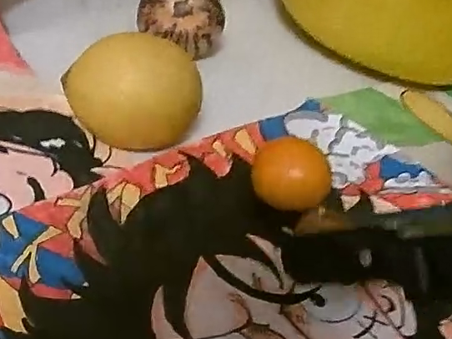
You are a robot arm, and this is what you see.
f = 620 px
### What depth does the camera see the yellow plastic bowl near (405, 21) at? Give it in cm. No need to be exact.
34 cm

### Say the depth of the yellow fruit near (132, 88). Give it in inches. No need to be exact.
10 in

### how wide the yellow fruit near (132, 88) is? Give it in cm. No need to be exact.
6 cm

